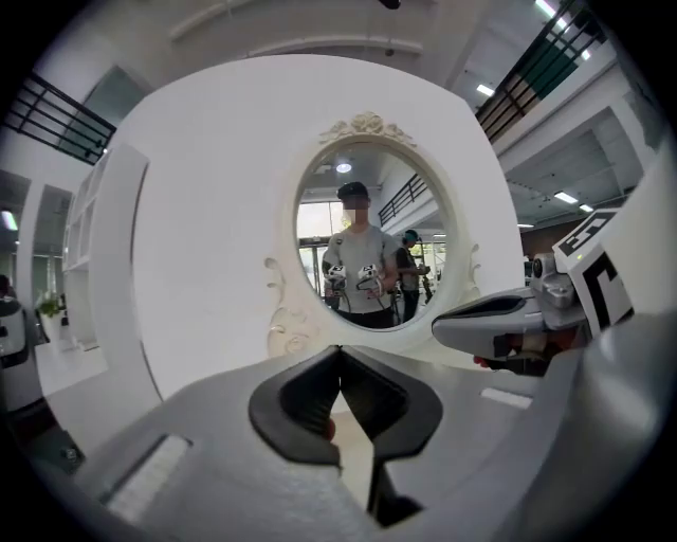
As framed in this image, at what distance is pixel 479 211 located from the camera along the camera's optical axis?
1.360 ft

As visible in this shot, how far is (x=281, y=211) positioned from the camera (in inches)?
14.86

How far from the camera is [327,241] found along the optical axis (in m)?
0.421

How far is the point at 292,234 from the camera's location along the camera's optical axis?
376 mm

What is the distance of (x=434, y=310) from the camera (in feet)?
1.290

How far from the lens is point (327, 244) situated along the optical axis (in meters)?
0.420

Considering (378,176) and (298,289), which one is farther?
(378,176)

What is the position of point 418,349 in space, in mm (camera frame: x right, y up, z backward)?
(225, -223, -385)

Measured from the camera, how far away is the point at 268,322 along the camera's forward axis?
375mm

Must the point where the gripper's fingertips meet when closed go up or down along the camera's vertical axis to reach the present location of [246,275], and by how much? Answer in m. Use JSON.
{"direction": "up", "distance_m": 0.036}

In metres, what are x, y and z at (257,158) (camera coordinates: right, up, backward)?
(-0.228, 0.320, -0.379)

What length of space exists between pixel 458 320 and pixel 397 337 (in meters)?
0.290

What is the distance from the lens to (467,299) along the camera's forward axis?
39.0 centimetres

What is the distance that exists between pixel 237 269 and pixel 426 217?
0.552 metres

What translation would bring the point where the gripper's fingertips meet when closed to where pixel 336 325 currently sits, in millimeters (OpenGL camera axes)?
(-7, -83, -264)

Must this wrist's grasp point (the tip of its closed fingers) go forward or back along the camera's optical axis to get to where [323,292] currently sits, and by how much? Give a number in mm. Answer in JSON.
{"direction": "forward", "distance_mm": 298}

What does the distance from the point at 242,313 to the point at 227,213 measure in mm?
276

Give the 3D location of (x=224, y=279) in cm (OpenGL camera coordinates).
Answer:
(-30.0, -3.0, -37.7)

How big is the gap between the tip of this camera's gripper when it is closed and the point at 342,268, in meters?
0.316

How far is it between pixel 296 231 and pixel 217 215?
240 mm

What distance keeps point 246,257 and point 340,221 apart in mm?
263

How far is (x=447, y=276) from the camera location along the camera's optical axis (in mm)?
412

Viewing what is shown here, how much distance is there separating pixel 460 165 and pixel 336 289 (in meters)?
0.601
